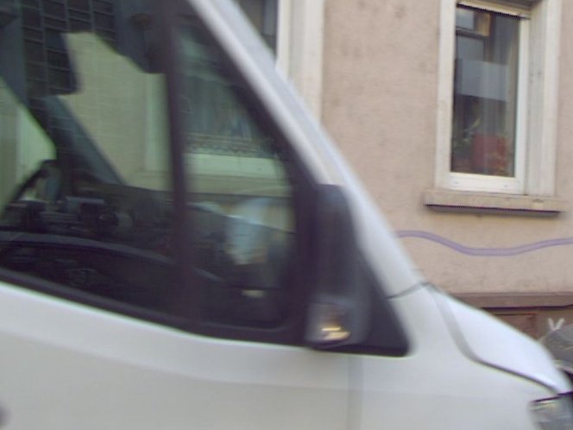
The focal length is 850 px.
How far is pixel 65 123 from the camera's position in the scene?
152cm

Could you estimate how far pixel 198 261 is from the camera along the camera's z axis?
164 cm

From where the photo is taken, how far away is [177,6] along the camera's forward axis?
161 centimetres

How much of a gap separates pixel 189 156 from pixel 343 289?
0.40 m

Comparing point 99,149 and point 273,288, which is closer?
point 99,149

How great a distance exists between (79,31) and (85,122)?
153 millimetres

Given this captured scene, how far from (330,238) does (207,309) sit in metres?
0.33

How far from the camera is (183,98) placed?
1.71m

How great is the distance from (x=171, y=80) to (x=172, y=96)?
0.05 metres

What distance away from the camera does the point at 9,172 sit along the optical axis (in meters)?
1.52

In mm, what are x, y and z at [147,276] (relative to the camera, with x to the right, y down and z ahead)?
(-275, 118, 1692)

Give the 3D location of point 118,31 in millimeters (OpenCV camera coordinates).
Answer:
(-313, -326, 1611)

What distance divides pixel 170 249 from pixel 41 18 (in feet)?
1.52

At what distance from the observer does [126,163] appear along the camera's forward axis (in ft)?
5.27

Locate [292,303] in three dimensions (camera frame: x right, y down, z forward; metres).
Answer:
(0.01, 0.18, 1.74)

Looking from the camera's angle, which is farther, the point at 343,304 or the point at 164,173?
the point at 343,304

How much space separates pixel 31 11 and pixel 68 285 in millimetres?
469

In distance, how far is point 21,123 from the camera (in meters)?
1.49

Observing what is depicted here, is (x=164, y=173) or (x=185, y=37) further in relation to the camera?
(x=185, y=37)

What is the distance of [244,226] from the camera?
5.74ft

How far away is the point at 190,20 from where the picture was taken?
63.7 inches
